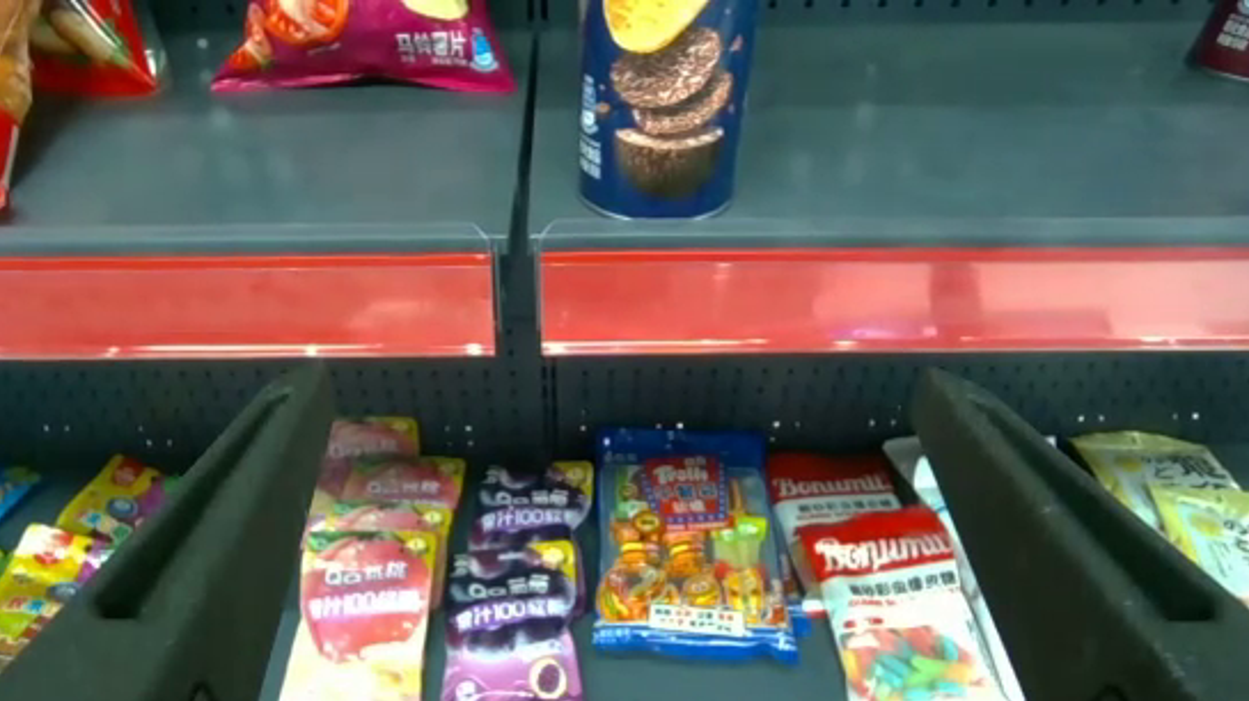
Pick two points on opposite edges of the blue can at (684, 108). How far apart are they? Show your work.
Real size ≈ 6.1 cm
Endpoints: (580, 108), (743, 108)
Apparent size = 743 − 580 = 163 px
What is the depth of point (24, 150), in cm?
35.3
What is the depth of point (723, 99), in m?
0.263
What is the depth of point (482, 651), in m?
0.588
